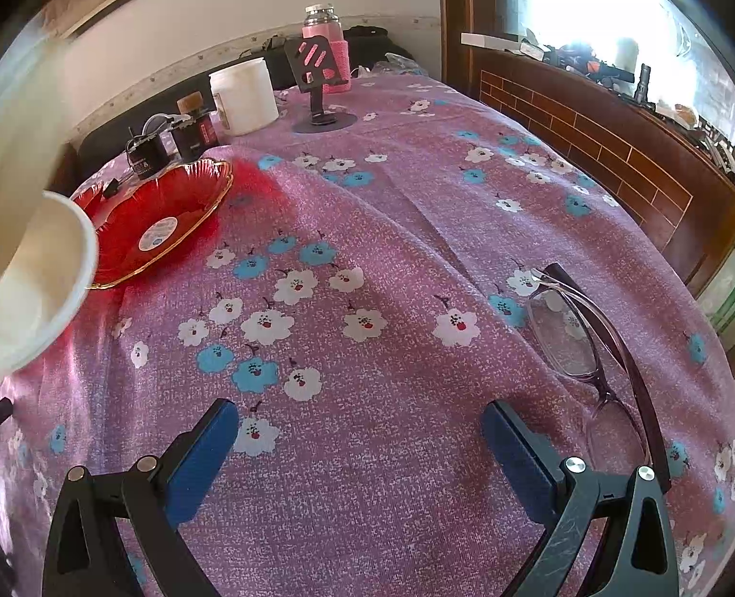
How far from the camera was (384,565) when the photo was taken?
75mm

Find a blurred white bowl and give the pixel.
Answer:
(29, 292)

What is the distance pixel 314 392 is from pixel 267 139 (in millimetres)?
322

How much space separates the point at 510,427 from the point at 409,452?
4.2 centimetres

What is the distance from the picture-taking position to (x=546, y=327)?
0.133 meters

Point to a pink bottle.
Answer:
(342, 63)

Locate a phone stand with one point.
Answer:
(319, 88)

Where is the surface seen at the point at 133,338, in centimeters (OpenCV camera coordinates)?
(-15.3, 2.3, 14.7)

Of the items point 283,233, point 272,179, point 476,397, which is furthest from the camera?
point 272,179

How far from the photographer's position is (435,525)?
84 millimetres

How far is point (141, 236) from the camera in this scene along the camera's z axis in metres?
0.212

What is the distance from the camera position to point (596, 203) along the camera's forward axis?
0.188 m

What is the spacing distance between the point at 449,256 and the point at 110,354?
0.752 ft

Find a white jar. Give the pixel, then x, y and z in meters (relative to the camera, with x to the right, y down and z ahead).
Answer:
[245,102], at (-0.164, -0.273, 0.314)

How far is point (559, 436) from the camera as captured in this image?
9.8 cm

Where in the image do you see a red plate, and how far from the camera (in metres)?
[158, 220], 0.222 metres

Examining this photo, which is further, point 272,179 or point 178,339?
point 272,179

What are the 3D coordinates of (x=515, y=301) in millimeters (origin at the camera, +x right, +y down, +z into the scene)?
(80, 1, 146)

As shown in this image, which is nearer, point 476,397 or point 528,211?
point 476,397

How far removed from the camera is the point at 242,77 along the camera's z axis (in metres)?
0.287

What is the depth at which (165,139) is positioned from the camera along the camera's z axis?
1.053 ft

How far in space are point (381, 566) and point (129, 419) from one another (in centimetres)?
14.6
